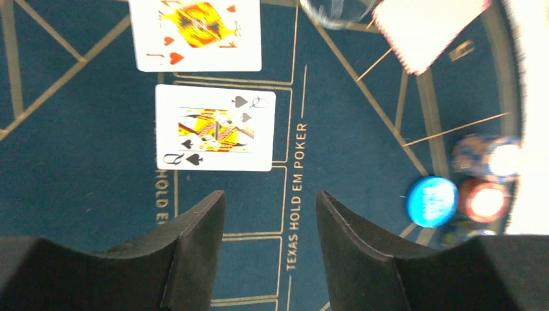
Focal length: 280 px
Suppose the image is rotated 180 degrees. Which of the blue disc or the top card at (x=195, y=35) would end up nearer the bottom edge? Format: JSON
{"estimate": "the top card"}
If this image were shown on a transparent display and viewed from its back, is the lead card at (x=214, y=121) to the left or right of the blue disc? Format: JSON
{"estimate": "right"}
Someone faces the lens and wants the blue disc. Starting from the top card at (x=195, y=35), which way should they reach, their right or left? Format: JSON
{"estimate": "left"}
